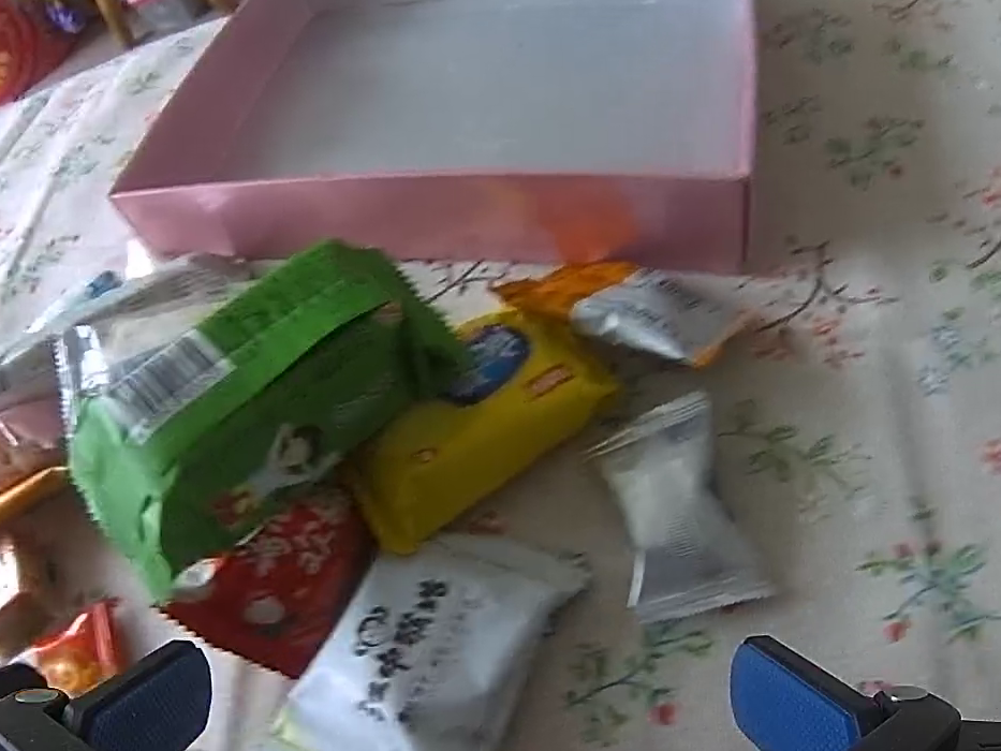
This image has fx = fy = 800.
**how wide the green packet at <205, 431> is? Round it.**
5 centimeters

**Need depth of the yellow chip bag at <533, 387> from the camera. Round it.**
23 centimeters

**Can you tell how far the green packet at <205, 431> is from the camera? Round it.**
18 centimeters

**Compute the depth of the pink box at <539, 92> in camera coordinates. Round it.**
33 centimeters

